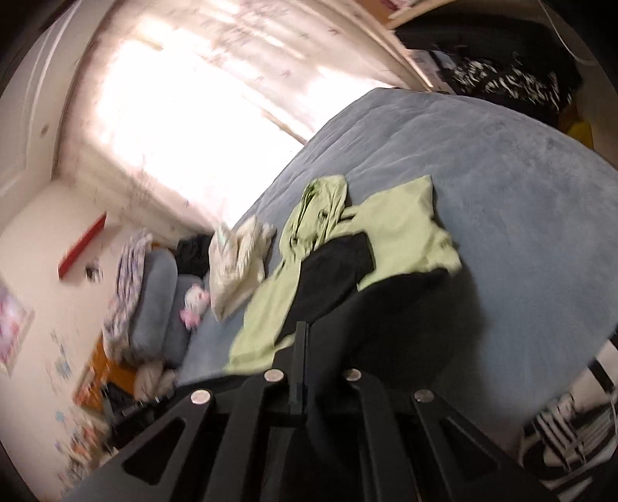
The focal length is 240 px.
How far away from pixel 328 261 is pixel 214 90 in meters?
1.316

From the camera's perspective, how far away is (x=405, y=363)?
0.242 meters

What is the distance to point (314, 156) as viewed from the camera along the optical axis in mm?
986

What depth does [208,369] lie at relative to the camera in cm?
71.5

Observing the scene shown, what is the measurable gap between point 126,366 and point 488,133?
5.918 ft

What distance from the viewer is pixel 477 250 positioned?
240 mm

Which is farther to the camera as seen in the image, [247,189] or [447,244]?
[247,189]

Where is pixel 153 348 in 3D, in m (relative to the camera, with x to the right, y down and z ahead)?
(-0.764, 0.403, 0.917)

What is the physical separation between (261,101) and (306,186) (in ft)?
2.502

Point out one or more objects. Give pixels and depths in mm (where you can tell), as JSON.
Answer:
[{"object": "jacket", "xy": [401, 228], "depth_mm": 350}, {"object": "pillow", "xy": [152, 299], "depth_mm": 985}, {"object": "blue bed", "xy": [521, 216]}, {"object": "plush toy", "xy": [195, 303], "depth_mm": 1063}]

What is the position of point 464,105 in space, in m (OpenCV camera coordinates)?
(0.363, -0.378, 0.369)

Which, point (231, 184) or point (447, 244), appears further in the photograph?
point (231, 184)

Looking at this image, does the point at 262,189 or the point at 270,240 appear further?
the point at 262,189

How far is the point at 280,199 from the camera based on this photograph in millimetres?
994

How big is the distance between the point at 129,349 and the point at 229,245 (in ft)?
2.582

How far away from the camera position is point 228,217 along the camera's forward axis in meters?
1.675

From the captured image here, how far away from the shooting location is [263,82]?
3.315 feet

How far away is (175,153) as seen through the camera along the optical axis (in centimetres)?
127.7
